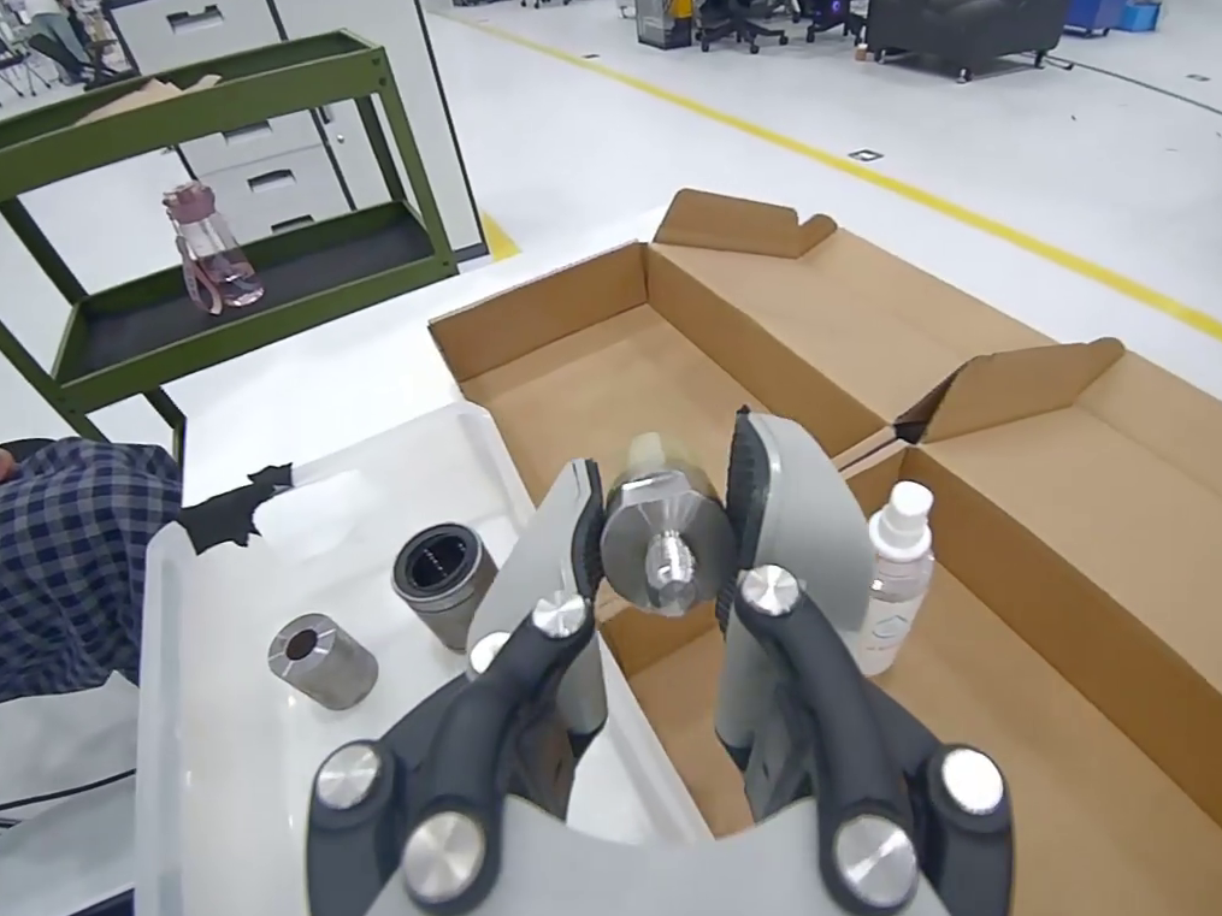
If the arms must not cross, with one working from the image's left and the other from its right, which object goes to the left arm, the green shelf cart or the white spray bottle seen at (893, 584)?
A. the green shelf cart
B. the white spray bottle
A
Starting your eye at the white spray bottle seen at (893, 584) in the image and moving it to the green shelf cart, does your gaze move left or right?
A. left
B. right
A
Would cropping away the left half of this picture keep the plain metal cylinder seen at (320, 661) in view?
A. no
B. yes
A
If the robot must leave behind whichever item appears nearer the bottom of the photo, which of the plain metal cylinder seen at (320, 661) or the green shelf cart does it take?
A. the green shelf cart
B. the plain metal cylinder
A
